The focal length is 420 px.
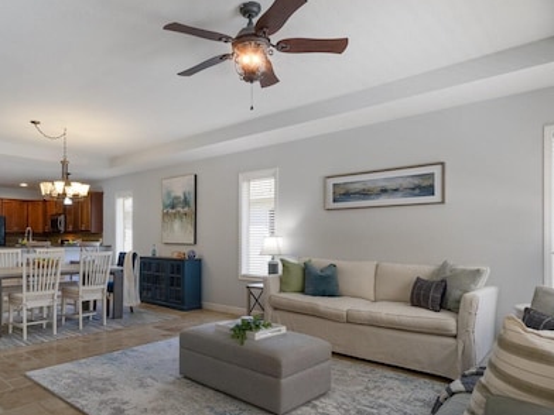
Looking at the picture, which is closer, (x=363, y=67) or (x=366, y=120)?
(x=363, y=67)

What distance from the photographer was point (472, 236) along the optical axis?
442 cm

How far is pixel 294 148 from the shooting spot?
5.74 metres

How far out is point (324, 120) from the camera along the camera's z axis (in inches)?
190

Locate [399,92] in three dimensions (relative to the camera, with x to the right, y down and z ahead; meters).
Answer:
(1.11, -1.07, 4.22)

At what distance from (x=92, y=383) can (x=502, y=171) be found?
13.5 feet

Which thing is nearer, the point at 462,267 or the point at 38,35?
the point at 38,35

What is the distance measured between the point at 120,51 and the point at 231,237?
3.63m

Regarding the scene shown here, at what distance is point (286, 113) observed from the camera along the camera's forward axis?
5.04 m

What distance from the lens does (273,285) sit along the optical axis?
4.80 meters

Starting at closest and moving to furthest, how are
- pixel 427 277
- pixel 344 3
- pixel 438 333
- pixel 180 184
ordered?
pixel 344 3 → pixel 438 333 → pixel 427 277 → pixel 180 184

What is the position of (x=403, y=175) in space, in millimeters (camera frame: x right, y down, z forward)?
(1329, -333, 4837)

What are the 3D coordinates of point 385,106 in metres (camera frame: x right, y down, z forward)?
(1.03, -0.99, 4.42)

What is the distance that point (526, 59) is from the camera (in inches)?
142

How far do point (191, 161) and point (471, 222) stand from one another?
4.23 meters

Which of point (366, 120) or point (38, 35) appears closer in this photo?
point (38, 35)

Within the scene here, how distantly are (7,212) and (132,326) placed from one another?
651cm

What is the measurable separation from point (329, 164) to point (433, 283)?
1974 mm

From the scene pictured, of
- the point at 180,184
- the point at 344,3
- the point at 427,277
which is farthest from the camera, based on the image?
the point at 180,184

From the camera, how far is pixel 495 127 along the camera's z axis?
433 centimetres

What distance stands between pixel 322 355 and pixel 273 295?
65.4 inches

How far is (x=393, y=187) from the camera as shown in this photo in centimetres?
490

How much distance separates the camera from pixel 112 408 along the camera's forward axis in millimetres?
2671
